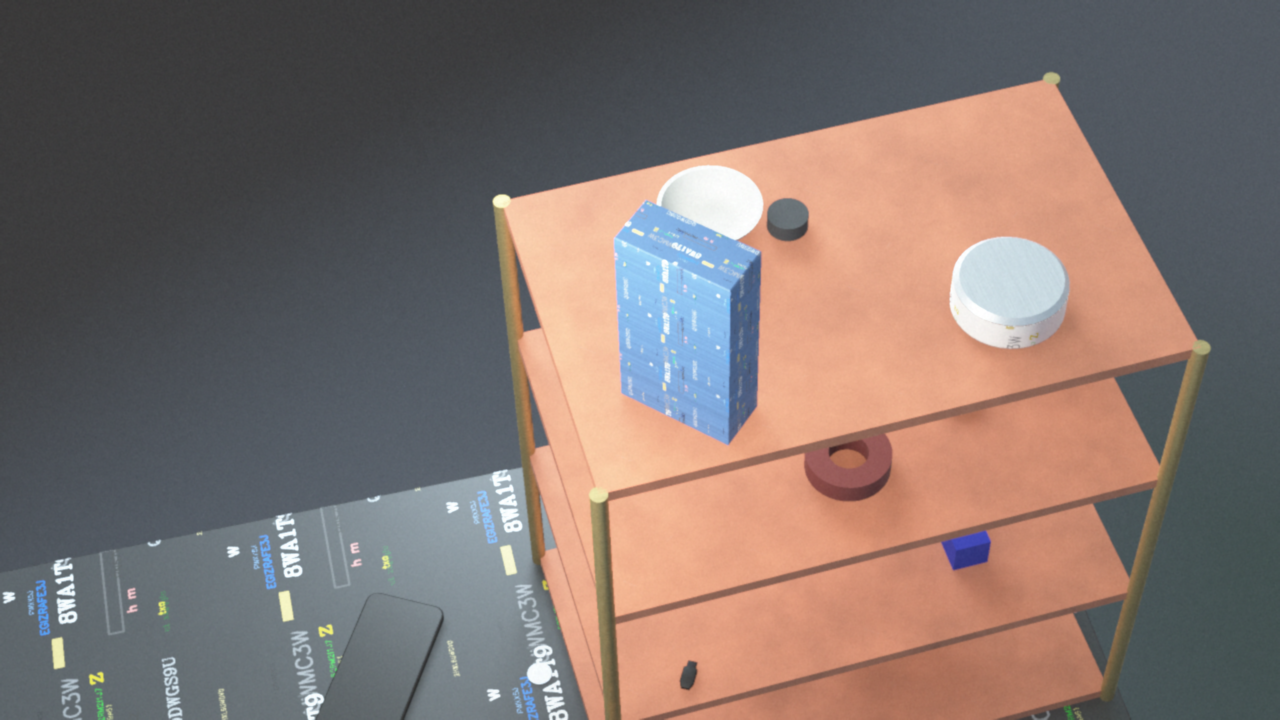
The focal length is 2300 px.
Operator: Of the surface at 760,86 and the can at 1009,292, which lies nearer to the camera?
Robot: The can at 1009,292.
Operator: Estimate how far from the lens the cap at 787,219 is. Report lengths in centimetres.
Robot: 175 centimetres.
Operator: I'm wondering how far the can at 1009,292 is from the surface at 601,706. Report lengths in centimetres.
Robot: 62 centimetres.
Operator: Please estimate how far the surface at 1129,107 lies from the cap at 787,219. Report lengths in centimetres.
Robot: 204 centimetres.
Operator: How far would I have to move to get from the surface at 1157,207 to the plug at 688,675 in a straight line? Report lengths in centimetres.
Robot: 186 centimetres.
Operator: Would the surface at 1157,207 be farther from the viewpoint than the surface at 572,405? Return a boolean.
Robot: True
